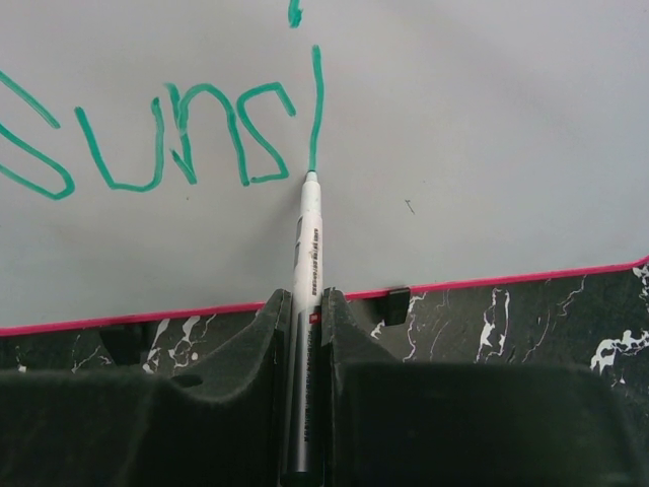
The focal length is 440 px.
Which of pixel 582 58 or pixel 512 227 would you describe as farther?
pixel 512 227

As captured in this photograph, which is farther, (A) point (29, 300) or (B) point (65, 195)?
(A) point (29, 300)

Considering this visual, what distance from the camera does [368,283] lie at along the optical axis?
0.252 metres

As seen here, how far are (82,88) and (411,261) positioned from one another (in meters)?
0.172

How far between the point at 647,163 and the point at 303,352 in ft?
0.674

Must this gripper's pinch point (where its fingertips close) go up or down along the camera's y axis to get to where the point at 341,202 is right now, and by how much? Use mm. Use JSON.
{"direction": "up", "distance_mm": 38}

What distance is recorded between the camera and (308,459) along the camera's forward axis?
3.55 inches

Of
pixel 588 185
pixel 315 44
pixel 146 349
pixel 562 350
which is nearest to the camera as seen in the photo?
pixel 315 44

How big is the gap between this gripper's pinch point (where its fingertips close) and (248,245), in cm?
7.7

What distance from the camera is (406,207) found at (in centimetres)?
21.4

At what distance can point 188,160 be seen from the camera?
17.9cm

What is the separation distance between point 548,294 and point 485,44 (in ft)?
0.671

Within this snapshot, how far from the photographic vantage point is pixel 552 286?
30.4 cm

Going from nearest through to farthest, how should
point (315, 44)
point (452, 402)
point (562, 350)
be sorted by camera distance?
1. point (452, 402)
2. point (315, 44)
3. point (562, 350)

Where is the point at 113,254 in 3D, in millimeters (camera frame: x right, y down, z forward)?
(-100, 5, 208)

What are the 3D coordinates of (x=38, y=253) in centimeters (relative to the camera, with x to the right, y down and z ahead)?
(-13.1, 0.4, 20.1)

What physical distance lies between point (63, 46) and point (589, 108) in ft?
0.666

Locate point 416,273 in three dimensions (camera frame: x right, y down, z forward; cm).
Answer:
(5.3, 1.7, 25.2)

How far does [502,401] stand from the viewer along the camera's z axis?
0.103 feet

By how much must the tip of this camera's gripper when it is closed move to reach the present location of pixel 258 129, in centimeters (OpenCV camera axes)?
(-2.1, -6.4, 2.4)

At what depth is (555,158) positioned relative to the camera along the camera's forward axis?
20.4 cm

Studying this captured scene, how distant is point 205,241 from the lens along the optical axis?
212 millimetres

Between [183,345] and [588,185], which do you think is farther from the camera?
[183,345]

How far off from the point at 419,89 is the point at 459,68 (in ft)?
0.054

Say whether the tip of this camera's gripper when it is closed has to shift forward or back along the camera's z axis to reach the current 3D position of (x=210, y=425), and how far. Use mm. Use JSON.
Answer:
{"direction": "back", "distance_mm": 103}

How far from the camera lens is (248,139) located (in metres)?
0.176

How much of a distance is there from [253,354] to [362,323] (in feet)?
0.667
